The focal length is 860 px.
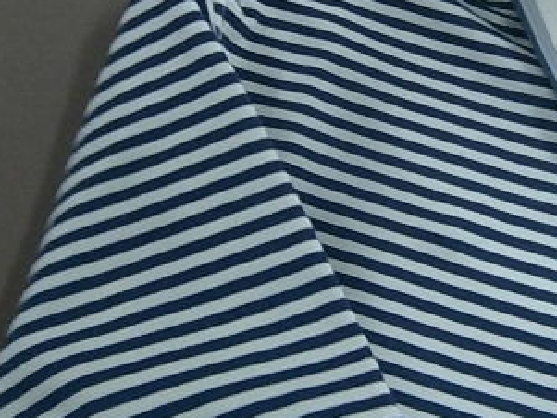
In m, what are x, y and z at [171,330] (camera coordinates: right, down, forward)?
(-0.025, 0.029, 0.210)

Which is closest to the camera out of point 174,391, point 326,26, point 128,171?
point 174,391

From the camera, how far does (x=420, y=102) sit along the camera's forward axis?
0.25 meters

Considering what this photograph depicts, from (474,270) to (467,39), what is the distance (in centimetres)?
7.1

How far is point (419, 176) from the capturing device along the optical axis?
0.801 feet

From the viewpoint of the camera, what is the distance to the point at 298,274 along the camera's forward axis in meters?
0.21

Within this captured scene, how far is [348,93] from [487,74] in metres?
0.04

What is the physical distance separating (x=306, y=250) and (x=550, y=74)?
9.8 cm

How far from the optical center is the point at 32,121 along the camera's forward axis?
24.1cm

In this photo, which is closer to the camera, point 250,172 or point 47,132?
point 250,172

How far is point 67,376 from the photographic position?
21.1cm

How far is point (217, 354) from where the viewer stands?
0.673 ft

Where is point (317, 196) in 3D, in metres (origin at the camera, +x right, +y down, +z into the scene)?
(0.011, -0.003, 0.237)

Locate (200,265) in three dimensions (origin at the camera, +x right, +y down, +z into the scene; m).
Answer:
(-0.019, 0.014, 0.214)

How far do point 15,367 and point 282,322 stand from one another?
0.07 m

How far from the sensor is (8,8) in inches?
9.82

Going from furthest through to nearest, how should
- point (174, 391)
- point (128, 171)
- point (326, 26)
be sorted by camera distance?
point (326, 26) > point (128, 171) > point (174, 391)

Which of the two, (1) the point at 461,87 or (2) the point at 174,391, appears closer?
(2) the point at 174,391

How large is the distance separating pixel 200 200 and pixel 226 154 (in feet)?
0.04

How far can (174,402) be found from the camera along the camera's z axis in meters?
0.20

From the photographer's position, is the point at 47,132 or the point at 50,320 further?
the point at 47,132

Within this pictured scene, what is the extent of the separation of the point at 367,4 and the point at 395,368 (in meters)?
0.11

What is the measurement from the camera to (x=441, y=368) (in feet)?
0.74
